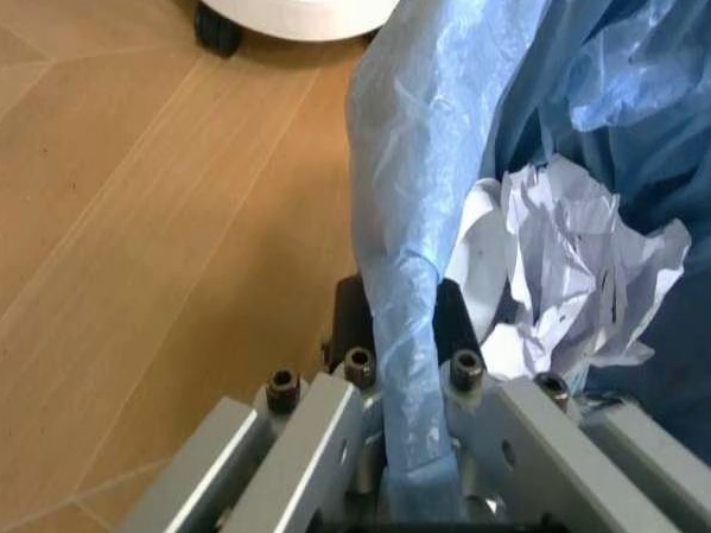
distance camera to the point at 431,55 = 4.3 inches
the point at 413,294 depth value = 4.0 inches
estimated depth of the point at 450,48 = 4.3 inches
